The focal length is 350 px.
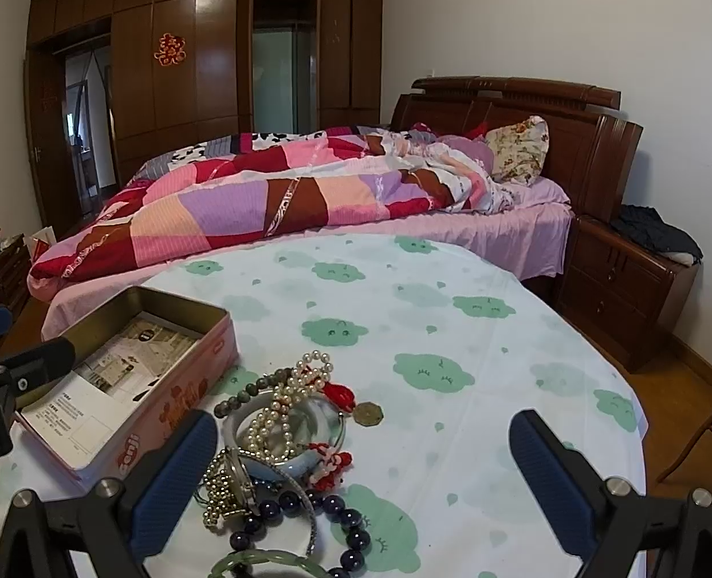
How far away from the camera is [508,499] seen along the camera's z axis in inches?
7.03

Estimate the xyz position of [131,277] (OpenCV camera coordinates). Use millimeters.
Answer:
(-577, -39, 771)

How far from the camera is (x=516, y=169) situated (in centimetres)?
137.9

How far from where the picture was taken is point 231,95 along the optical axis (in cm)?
276.3

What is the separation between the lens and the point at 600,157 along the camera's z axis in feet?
3.811

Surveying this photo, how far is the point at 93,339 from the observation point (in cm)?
28.7

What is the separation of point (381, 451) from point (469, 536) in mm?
88

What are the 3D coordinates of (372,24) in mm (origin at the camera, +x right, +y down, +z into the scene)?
(154, -2725, 2841)

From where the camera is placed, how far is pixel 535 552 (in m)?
0.140

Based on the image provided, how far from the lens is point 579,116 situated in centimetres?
124.6

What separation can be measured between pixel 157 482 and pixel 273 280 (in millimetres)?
375

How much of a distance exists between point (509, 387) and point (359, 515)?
16.6 cm

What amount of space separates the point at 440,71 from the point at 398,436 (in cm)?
286.2

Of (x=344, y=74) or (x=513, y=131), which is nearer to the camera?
(x=513, y=131)

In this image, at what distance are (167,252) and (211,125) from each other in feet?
8.496

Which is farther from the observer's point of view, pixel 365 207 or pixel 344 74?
pixel 344 74

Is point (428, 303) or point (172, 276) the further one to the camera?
point (172, 276)

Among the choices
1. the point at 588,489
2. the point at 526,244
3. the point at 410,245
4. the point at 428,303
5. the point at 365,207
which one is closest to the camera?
the point at 588,489

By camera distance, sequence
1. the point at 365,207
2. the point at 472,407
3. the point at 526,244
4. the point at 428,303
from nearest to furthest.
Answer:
the point at 472,407 < the point at 428,303 < the point at 365,207 < the point at 526,244

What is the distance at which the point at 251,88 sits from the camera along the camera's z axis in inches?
101.78

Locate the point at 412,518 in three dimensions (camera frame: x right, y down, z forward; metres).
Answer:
(0.034, 0.137, 0.177)

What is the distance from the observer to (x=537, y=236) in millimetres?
1214

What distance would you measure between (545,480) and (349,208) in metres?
1.001
